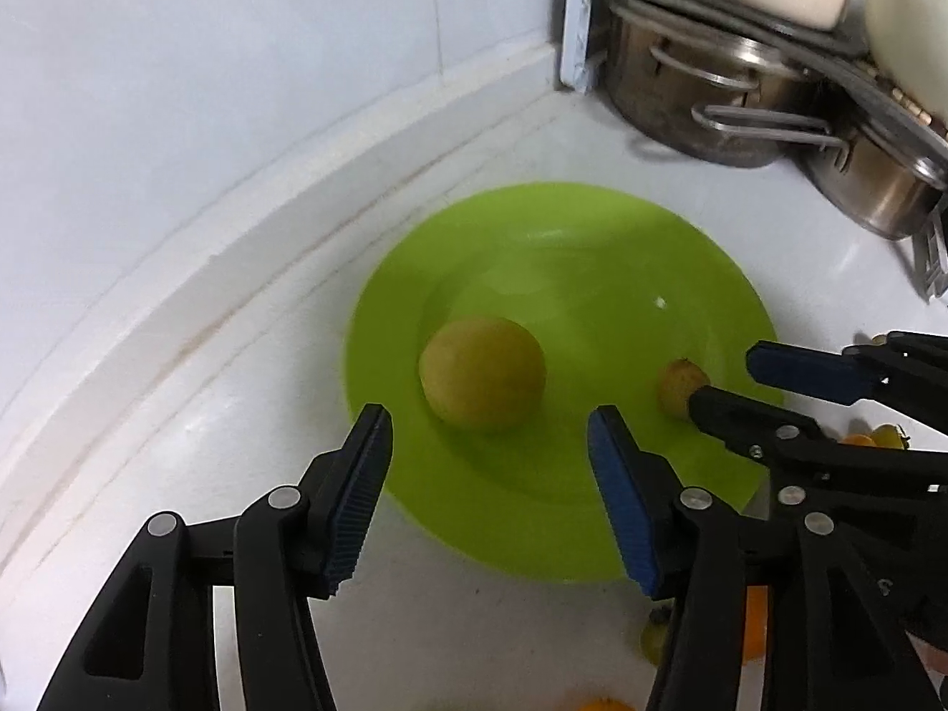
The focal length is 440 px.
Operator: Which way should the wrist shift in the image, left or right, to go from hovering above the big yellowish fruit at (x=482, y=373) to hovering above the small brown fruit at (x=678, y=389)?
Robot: right
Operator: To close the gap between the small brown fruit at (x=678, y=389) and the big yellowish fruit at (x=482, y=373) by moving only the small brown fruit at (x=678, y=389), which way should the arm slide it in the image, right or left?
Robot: left
